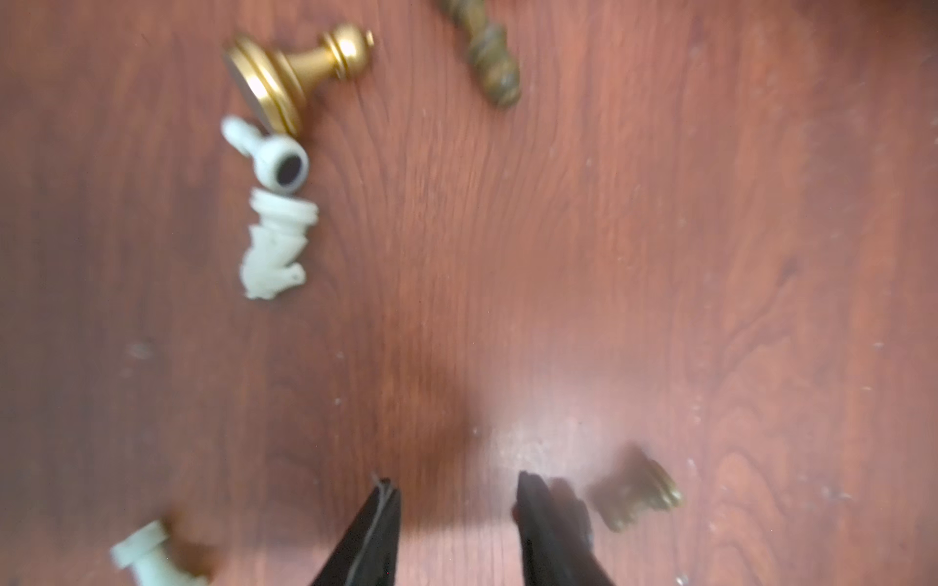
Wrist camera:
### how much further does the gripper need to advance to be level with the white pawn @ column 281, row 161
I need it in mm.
41 mm

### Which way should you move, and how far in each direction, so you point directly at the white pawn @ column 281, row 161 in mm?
54 mm left and 77 mm up

